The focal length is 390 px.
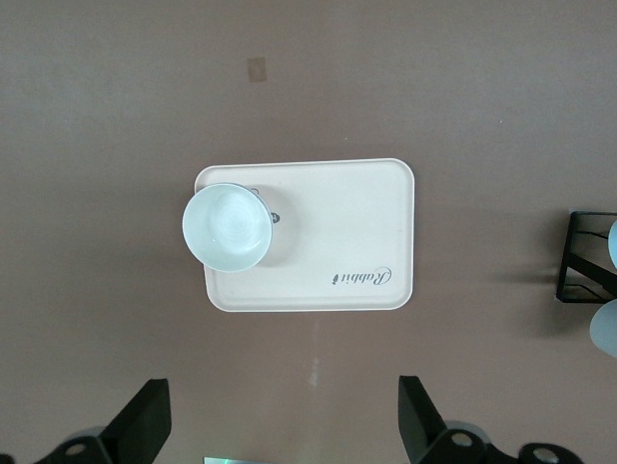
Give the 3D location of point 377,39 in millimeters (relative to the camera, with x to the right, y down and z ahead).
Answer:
(88, -245, 494)

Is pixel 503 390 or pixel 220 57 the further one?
pixel 503 390

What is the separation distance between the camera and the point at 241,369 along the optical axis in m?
0.626

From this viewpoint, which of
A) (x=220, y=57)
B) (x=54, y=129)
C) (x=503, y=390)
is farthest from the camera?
(x=503, y=390)

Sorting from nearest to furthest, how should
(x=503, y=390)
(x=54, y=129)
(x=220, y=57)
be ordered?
(x=220, y=57) → (x=54, y=129) → (x=503, y=390)

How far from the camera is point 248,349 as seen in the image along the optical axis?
616 millimetres

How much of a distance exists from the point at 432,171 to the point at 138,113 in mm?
415

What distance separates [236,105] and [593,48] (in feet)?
1.499

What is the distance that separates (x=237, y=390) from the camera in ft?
2.088

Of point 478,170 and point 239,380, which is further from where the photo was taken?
point 239,380

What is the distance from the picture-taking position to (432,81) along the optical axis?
501mm

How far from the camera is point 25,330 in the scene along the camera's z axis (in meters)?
0.642

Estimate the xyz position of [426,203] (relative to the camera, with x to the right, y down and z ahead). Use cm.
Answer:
(16.5, -3.9, 53.8)

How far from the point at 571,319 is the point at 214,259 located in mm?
527

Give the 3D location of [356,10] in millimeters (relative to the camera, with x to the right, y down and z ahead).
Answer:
(61, -278, 488)

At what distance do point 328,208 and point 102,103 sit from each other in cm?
34.9

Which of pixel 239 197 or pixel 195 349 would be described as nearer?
pixel 239 197

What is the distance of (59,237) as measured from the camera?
1.956 feet

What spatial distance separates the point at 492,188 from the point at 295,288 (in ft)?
1.027

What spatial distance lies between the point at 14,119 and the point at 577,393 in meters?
0.937

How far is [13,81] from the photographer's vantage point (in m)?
0.544

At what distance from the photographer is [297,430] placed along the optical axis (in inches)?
25.43

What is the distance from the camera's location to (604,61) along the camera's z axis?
479mm
